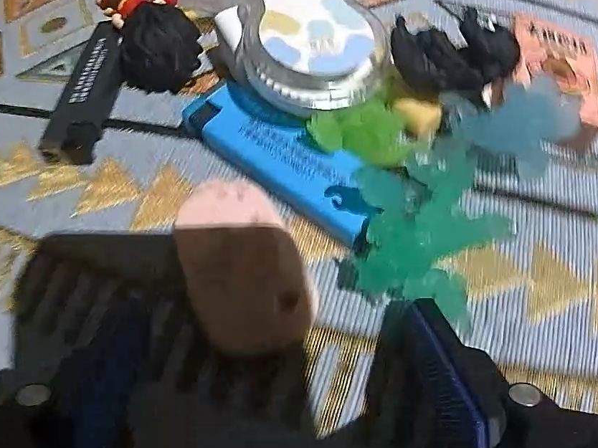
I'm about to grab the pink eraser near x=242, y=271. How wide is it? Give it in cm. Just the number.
3.4
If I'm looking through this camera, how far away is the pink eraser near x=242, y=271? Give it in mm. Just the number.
124
